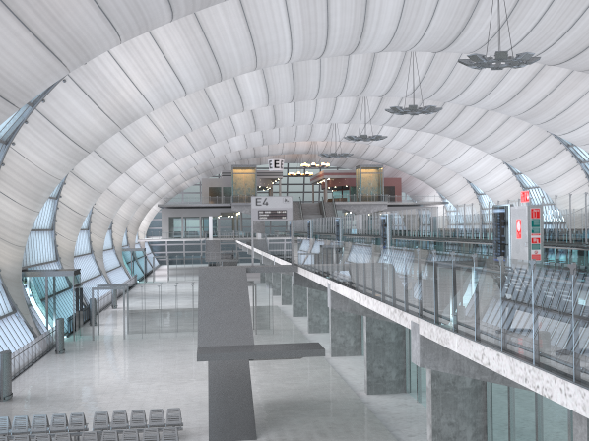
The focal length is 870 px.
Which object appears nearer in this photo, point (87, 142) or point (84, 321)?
point (87, 142)

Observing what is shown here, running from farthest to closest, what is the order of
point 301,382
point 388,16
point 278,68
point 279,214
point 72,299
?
point 278,68 → point 72,299 → point 388,16 → point 301,382 → point 279,214

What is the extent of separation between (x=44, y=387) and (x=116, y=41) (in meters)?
14.7

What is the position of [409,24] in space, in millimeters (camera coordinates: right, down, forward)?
(6215, -10642, 46908)

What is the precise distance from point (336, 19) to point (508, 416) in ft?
93.1

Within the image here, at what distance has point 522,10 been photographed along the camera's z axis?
45899 mm

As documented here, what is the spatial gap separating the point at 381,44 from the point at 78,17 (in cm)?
2503

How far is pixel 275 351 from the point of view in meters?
24.8

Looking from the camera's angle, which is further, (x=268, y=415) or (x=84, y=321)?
(x=84, y=321)

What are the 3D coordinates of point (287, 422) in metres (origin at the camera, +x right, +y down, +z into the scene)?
(-0.22, 6.62, 28.73)

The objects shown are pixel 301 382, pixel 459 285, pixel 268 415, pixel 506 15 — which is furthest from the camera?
pixel 506 15

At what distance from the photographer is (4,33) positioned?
26820 mm

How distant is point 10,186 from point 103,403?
54.3 ft

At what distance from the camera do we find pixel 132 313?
51.9 meters

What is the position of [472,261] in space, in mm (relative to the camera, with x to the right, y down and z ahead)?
(2176, 501, 10555)

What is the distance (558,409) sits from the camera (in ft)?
61.7

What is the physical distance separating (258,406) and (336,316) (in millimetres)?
12574

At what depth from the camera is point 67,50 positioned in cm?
2928

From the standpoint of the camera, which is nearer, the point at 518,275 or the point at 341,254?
the point at 518,275

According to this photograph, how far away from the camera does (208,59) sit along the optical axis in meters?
46.0

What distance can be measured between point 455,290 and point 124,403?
78.2 ft

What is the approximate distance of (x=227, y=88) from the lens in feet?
207

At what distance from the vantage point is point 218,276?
31.0 meters
